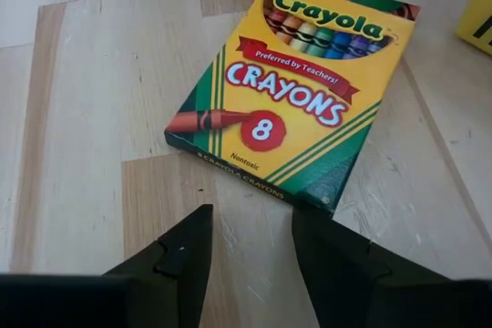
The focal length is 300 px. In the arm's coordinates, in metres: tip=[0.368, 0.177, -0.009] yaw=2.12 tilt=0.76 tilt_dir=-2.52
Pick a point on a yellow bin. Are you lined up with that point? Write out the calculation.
Yellow bin: pixel (486, 28)
Going straight down, the gripper lands at: (254, 218)
Offset right in the picture ~ 0.103 m
Offset up in the picture ~ 0.078 m
Picture right, in the arm's axes = (cos(yaw), sin(yaw)) = (cos(2.12), sin(2.12)) = (-0.522, 0.853)
Picture up, in the arm's axes = (-sin(yaw), cos(yaw)) = (-0.853, -0.522)
Move = offset right * picture right + offset up * picture up = 0.103 * (-0.522, 0.853) + 0.078 * (-0.853, -0.522) = (-0.120, 0.047) m
Target = tip + move = (0.368, 0.177) + (-0.120, 0.047) = (0.248, 0.224) m
Distance to move = sqrt((-0.120)**2 + 0.047**2) = 0.129 m
Lined up (within 0.02 m)? 0.129 >= 0.02, so no
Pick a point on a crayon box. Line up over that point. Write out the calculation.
Crayon box: pixel (272, 119)
Going straight down, the gripper lands at: (254, 218)
Offset right in the picture ~ 0.008 m
Offset up in the picture ~ 0.035 m
Picture right, in the arm's axes = (cos(yaw), sin(yaw)) = (cos(2.12), sin(2.12)) = (-0.522, 0.853)
Picture up, in the arm's axes = (-sin(yaw), cos(yaw)) = (-0.853, -0.522)
Move = offset right * picture right + offset up * picture up = 0.008 * (-0.522, 0.853) + 0.035 * (-0.853, -0.522) = (-0.034, -0.011) m
Target = tip + move = (0.368, 0.177) + (-0.034, -0.011) = (0.334, 0.166) m
Distance to move = sqrt((-0.034)**2 + (-0.011)**2) = 0.036 m
Lined up to begin with (within 0.02 m)? 0.036 >= 0.02, so no
